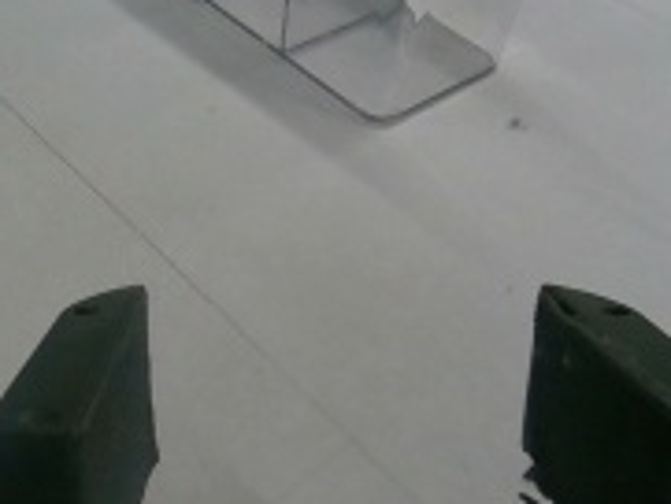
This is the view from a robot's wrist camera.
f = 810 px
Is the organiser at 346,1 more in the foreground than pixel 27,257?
No.
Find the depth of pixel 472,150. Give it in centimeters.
23.7 cm.
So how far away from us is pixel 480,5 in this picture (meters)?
0.234 m.
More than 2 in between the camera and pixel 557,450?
Yes.
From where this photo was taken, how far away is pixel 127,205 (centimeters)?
20.3 cm.
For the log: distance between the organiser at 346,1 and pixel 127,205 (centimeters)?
8.1 cm.
